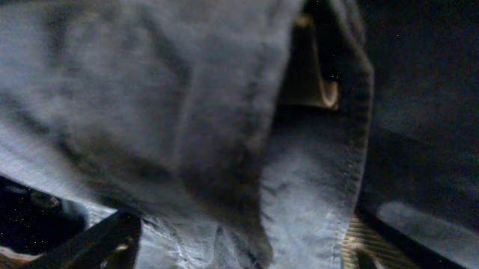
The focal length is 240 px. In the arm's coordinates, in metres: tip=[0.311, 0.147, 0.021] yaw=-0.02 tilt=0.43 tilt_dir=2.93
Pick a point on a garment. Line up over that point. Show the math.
Garment: pixel (148, 133)
Going straight down, the gripper lands at: (237, 221)
Gap right in the image ≈ -0.036 m
Gap up in the image ≈ 0.033 m
Image right, in the arm's axes = (cos(yaw), sin(yaw)) = (cos(-0.02), sin(-0.02)) = (1.000, -0.020)
Image up, in the arm's axes = (-sin(yaw), cos(yaw)) = (0.020, 1.000)
Move = gap right · image right + gap up · image up = -0.036 · (1.000, -0.020) + 0.033 · (0.020, 1.000) = (-0.035, 0.034) m
Target = tip + move = (0.311, 0.147) + (-0.035, 0.034) = (0.276, 0.181) m
Distance to move = √((-0.035)² + 0.034²) = 0.049 m
Lined up to begin with (within 0.02 m)? 0.049 ≥ 0.02, so no
